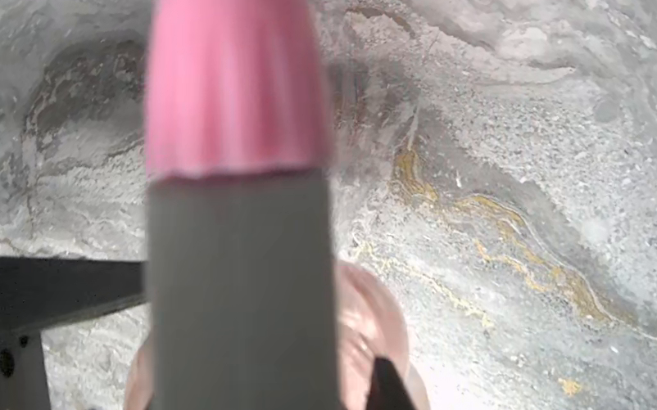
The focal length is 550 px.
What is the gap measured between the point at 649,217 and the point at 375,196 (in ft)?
0.432

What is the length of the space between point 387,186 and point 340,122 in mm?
42

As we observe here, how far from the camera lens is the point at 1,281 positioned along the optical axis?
166 millimetres

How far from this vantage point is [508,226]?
30.0cm

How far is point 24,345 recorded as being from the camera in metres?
0.175

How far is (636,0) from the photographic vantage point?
265mm

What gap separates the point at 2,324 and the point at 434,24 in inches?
9.12

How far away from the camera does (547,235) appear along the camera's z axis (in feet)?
0.974

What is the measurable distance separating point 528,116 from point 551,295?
0.085m

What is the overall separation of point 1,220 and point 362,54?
27.6cm

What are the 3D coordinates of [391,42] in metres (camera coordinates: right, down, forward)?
(0.034, -0.084, 0.295)

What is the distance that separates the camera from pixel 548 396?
12.30 inches

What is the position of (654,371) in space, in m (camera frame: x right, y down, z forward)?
(0.154, 0.070, 0.298)

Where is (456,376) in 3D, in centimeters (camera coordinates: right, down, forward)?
(6.6, 8.0, 32.2)

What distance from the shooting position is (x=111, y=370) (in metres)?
0.376

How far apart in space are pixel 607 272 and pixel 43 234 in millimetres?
340

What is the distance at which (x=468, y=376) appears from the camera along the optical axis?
1.051 feet

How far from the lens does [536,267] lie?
30.1 centimetres
